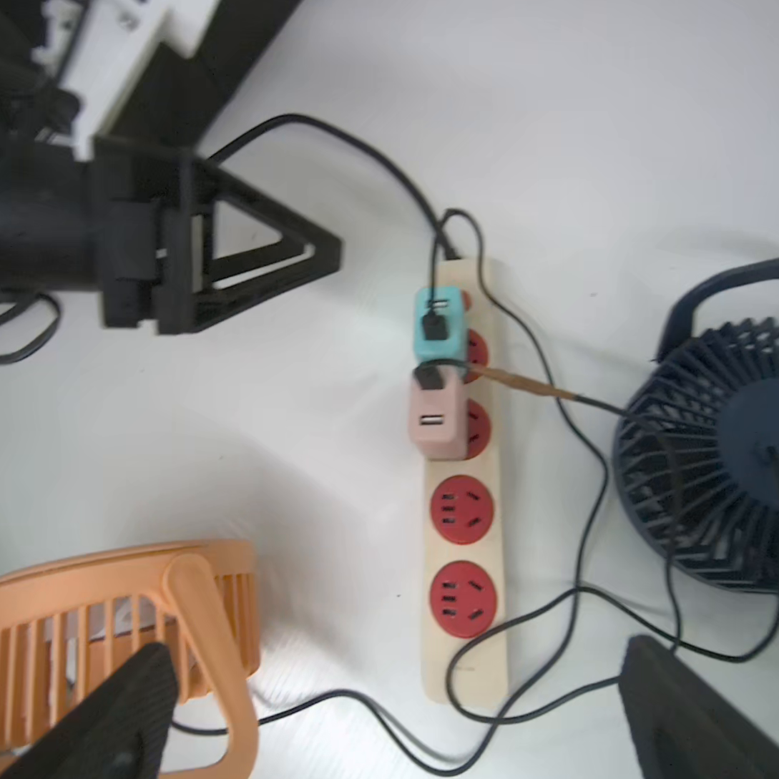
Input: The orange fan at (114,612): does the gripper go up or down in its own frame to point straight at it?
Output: down
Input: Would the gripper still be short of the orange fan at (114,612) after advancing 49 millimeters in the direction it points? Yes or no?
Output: yes
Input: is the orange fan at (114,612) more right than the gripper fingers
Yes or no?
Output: no
